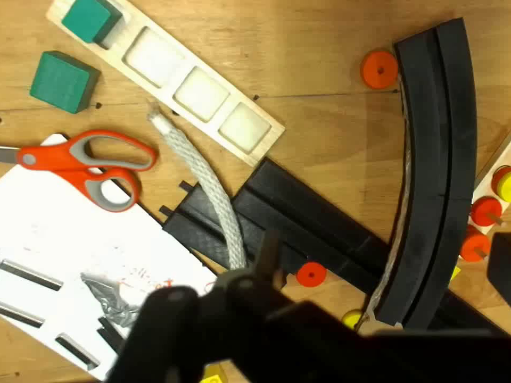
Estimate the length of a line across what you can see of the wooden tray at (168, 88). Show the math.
Physical size ≈ 5.4 cm
Opposite edges: (149, 92), (183, 45)
Size in pixels = sqrt((183 - 149)^2 + (92 - 45)^2) = 58 px
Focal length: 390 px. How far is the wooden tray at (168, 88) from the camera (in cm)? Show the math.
Depth = focal length * physical size / size in pixels = 390 * 5.4 / 58 = 36.3 cm
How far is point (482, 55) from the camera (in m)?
0.412
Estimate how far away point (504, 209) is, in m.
0.474
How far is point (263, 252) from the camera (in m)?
0.136
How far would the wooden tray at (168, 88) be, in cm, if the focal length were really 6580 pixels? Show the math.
Depth = focal length * physical size / size in pixels = 6580 * 5.4 / 58 = 612.6 cm
